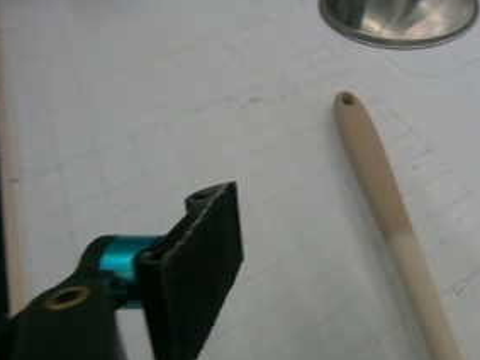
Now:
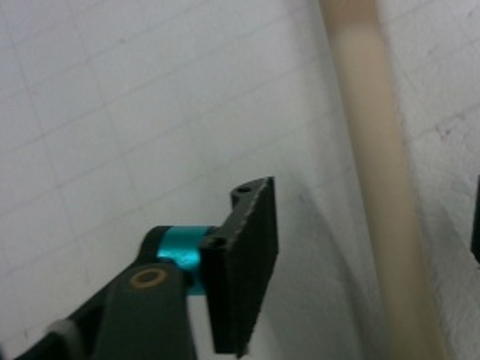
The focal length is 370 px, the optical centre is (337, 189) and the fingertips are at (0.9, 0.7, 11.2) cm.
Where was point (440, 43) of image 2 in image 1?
[444, 237]
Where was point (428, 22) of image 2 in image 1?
[435, 225]
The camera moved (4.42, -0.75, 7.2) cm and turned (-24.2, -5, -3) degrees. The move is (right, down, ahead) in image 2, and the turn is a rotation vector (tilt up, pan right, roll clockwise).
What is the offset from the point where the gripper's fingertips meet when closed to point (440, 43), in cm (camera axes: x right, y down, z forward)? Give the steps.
Match in image 1: (444, 237)
Lens distortion: small
With the camera's turn undone = (444, 237) rotated by (24.2, 5, 3) degrees = (486, 83)
Shift in x = 486 - 440 = 46 px
Pixels from centre = 486 - 337 = 149 px
Depth = (focal length * move right - pixels from centre * move ahead) / shift = (370 * 4.42 - 149 * 7.2) / 46 = (1635.4 - 1072.8) / 46 = 562.6 / 46 = 12.2 cm
Right of the camera = (x - centre x) * depth / focal length = (440 - 337) * 12.2 / 370 = 3.4 cm
Down from the camera = (y - centre y) * depth / focal length = (43 - 189) * 12.2 / 370 = -4.8 cm
Offset = (right, down, depth) - fingertips = (3.4, -4.8, 12.2) - (0.9, 0.7, 11.2) = (2.5, -5.5, 1.0) cm
Would closing now pinch that exact spot? no
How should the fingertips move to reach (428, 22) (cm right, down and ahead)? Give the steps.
Match in image 1: (435, 225)
Lens distortion: small
With the camera's turn undone = (435, 225) rotated by (24.2, 5, 3) degrees = (479, 69)
Shift in x = 479 - 428 = 51 px
Pixels from centre = 479 - 337 = 142 px
Depth = (focal length * move right - pixels from centre * move ahead) / shift = (370 * 4.42 - 142 * 7.2) / 51 = (1635.4 - 1022.4) / 51 = 613 / 51 = 12.0 cm
Right of the camera = (x - centre x) * depth / focal length = (428 - 337) * 12.0 / 370 = 3.0 cm
Down from the camera = (y - centre y) * depth / focal length = (22 - 189) * 12.0 / 370 = -5.4 cm
Offset = (right, down, depth) - fingertips = (3.0, -5.4, 12.0) - (0.9, 0.7, 11.2) = (2.1, -6.1, 0.8) cm
Would closing now pinch that exact spot? no
